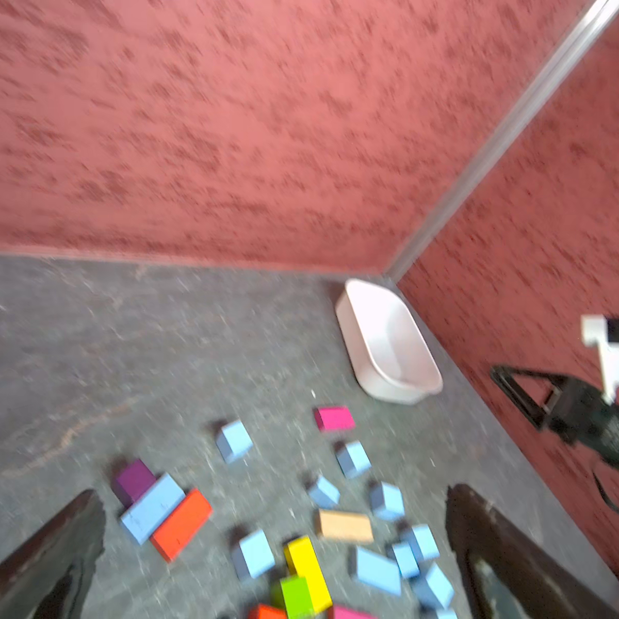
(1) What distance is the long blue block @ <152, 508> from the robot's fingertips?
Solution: about 324mm
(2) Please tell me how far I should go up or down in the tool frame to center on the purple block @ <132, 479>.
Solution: 218mm down
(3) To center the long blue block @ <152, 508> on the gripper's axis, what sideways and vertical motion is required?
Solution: 126mm left and 246mm down
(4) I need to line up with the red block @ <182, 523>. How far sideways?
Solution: 95mm left
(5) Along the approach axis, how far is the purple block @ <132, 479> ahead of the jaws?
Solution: about 179mm
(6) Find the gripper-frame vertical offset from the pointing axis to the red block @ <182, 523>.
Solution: 261mm down
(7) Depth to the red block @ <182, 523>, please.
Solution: about 359mm
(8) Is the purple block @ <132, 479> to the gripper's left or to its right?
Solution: left
